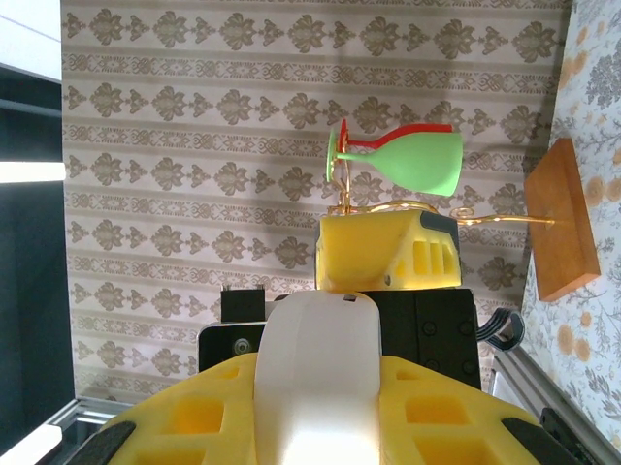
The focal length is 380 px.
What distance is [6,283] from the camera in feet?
8.305

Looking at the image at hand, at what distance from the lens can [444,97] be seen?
0.698 meters

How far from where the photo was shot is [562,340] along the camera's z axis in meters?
0.521

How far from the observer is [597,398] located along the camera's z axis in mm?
440

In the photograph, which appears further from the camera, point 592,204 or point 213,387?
point 592,204

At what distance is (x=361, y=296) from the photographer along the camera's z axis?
9.3cm

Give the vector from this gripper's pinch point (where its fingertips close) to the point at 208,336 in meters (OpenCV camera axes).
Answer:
(-0.050, 0.013, 0.084)

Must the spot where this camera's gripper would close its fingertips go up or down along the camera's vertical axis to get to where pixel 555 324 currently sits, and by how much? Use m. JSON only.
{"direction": "down", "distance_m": 0.097}

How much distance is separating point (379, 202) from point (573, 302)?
0.358 meters

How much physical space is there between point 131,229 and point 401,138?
61.4 centimetres

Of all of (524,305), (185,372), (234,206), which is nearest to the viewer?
(524,305)

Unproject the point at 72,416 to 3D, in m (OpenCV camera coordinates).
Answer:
(-0.559, 0.427, 0.869)

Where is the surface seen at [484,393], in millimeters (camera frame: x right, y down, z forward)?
(32, 30, 70)

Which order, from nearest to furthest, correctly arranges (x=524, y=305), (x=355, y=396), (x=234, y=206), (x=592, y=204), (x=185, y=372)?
(x=355, y=396) < (x=592, y=204) < (x=524, y=305) < (x=234, y=206) < (x=185, y=372)

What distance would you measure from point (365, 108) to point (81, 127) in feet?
1.961

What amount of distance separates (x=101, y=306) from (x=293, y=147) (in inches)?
22.46

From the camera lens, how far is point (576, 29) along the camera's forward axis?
0.557 meters

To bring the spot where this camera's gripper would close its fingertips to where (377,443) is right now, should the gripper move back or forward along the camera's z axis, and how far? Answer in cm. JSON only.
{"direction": "back", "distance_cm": 2.0}

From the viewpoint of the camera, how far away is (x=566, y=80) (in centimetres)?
57.3

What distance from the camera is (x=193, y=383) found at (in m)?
0.077

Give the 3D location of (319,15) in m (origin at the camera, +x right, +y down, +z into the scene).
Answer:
(0.012, -0.404, 0.703)

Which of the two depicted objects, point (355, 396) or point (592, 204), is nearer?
point (355, 396)

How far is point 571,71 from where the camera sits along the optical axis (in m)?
0.559

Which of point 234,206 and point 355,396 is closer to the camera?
point 355,396

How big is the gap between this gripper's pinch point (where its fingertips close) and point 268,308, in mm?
106

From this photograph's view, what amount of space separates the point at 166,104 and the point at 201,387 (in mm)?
800

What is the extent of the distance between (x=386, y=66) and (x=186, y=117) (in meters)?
0.406
